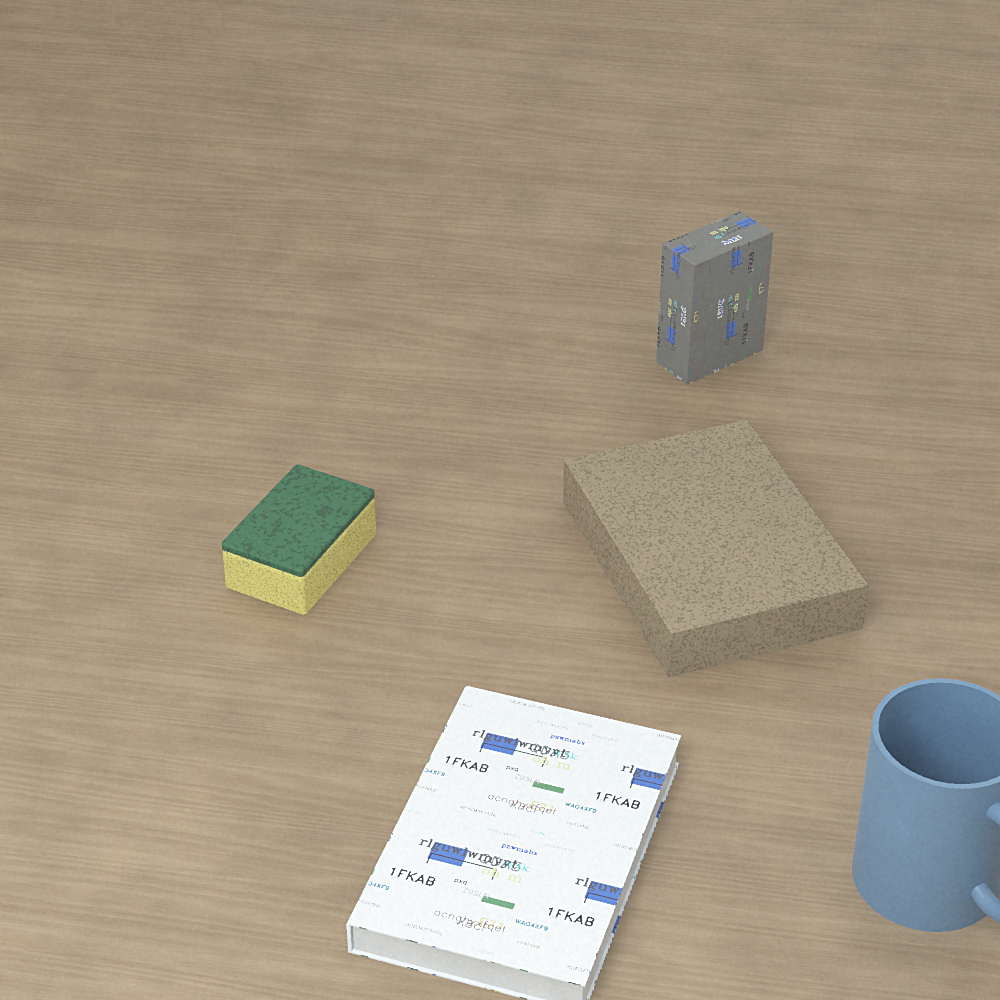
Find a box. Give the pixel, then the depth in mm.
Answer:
(713, 296), 1489 mm

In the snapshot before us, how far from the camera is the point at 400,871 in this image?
3.802 feet

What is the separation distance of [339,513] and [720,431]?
0.805ft

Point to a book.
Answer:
(517, 848)

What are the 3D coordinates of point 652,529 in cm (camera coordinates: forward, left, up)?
(134.9, -8.9, -1.7)

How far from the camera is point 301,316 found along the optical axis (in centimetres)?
158.3

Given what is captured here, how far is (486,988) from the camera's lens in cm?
112.8

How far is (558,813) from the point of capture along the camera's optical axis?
46.85 inches

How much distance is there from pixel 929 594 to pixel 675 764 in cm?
21.2

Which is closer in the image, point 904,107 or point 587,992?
point 587,992

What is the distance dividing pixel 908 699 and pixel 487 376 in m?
0.470

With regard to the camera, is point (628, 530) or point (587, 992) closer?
point (587, 992)

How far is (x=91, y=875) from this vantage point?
118.6cm

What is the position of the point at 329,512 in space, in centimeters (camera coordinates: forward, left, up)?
(136.0, 10.1, -0.7)

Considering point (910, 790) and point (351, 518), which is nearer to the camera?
point (910, 790)

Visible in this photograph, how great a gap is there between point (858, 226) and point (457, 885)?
2.335 ft

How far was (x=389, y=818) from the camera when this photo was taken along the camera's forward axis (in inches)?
47.91

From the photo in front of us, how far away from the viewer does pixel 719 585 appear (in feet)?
4.298

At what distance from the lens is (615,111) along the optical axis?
180.6 cm
